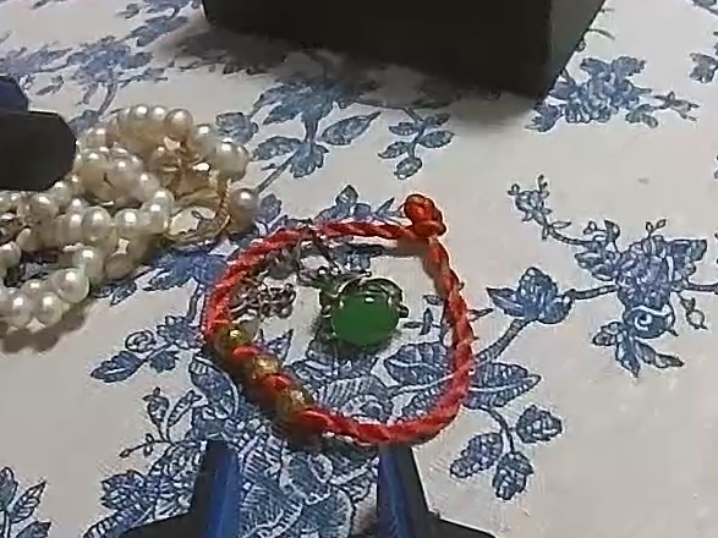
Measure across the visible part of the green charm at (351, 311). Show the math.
Actual span ≈ 1.7 cm
Edge pixels: (322, 309), (405, 317)
Apparent span = √((405 - 322)² + (317 - 309)²) = 83 px
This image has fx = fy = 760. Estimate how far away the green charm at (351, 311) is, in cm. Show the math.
Depth = focal length × actual span / apparent span = 760 × 1.7 / 83 = 15.6 cm
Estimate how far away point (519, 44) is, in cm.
20.1
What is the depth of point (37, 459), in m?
0.147
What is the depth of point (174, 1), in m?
0.288
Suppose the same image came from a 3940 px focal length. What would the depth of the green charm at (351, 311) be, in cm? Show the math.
Depth = focal length × actual span / apparent span = 3940 × 1.7 / 83 = 80.7 cm
